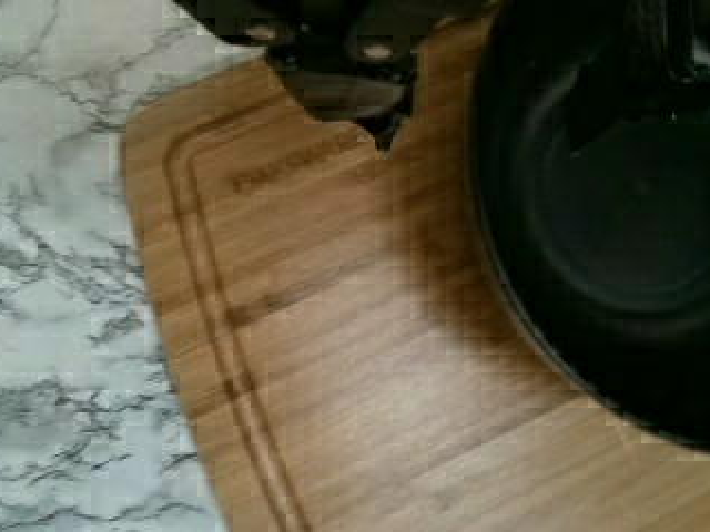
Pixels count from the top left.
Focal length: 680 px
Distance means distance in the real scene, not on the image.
| the spot at pixel <651, 497> to the spot at pixel <1, 364> straight line | 0.236 metres |
| distance camera to the spot at pixel <1, 364> | 0.244 metres |
| camera-to-spot at pixel <45, 384> distance | 0.245 metres |
| Distance (the spot at pixel <657, 182>, the spot at pixel <526, 309>) | 0.105 metres |
